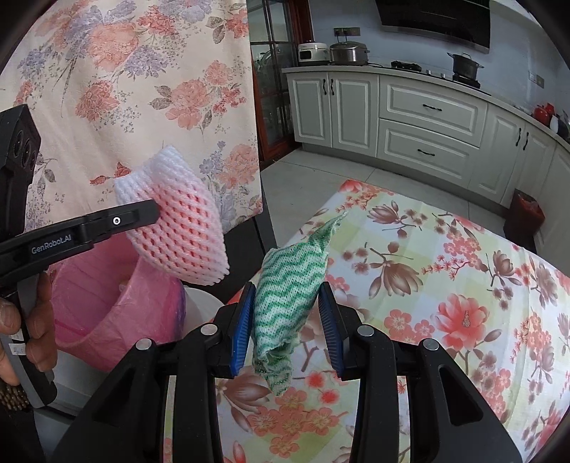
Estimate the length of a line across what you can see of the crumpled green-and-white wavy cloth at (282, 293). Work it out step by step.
True span ≈ 3.0 cm
Endpoints: (257, 285), (314, 304)
Span in pixels = sqrt((314 - 257)^2 + (304 - 285)^2) = 60 px
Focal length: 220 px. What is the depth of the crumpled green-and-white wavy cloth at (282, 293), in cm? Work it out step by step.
Distance from the camera = focal length * true span / span in pixels = 220 * 3.0 / 60 = 11.0 cm
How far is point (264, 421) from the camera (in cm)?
14.7
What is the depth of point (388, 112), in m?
1.185
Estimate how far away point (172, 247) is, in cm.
15.2
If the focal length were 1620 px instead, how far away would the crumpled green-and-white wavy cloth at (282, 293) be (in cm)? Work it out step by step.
Distance from the camera = focal length * true span / span in pixels = 1620 * 3.0 / 60 = 81.0 cm
